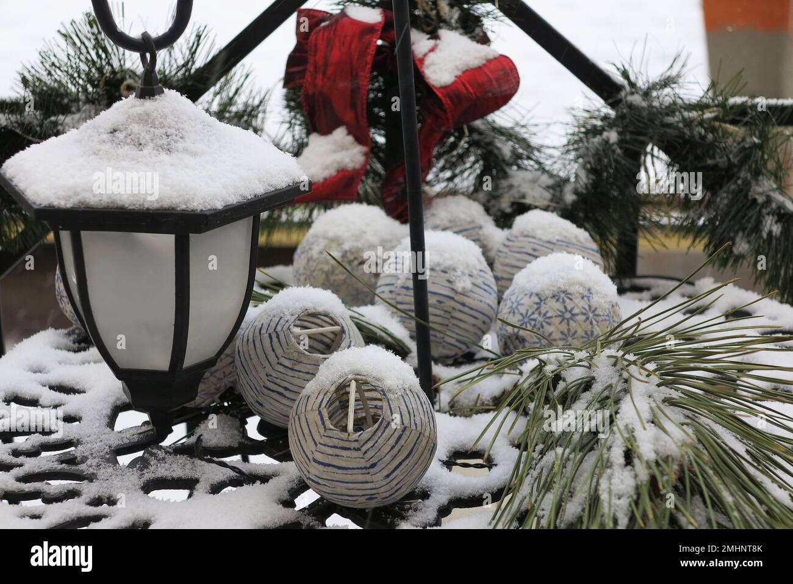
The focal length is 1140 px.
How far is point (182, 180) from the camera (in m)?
0.740
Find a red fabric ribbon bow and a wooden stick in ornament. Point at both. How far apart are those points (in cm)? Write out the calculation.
Red fabric ribbon bow: at (346, 94), depth: about 109.5 cm
Wooden stick in ornament: at (351, 407), depth: about 76.7 cm
Offset across the image: about 26.8 cm
Depth offset = 109.5 - 76.7 = 32.8 cm
Total distance = sqrt(offset across the image^2 + depth offset^2) = sqrt(26.8^2 + 32.8^2) = 42.4 cm
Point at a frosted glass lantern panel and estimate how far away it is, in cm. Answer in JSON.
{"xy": [216, 287], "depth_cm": 79.6}
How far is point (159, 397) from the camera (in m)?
0.804
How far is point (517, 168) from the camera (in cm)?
123.7
